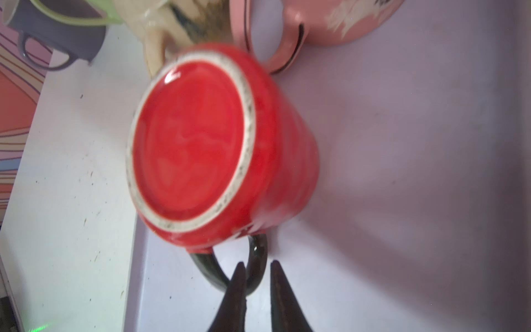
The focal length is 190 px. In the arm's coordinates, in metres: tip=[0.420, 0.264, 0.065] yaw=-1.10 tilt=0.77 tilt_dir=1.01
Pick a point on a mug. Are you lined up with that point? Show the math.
Mug: pixel (222, 159)
Going straight down, the gripper lands at: (281, 249)
Offset right in the picture ≈ 0.007 m, after correcting for the viewing angle (in raw pixels, the point is left of the landing spot)
Offset up in the picture ≈ 0.046 m
Picture right, in the arm's axes = (cos(yaw), sin(yaw)) = (cos(-1.10), sin(-1.10)) = (0.454, -0.891)
Picture up, in the arm's axes = (-sin(yaw), cos(yaw)) = (0.891, 0.454)
Move = offset right × picture right + offset up × picture up = 0.007 × (0.454, -0.891) + 0.046 × (0.891, 0.454) = (0.044, 0.015) m
New position = tip + move = (0.420, 0.264) + (0.044, 0.015) = (0.464, 0.279) m
Distance to move = √(0.044² + 0.015²) = 0.046 m
Lined up (within 0.02 m)? 0.046 ≥ 0.02, so no
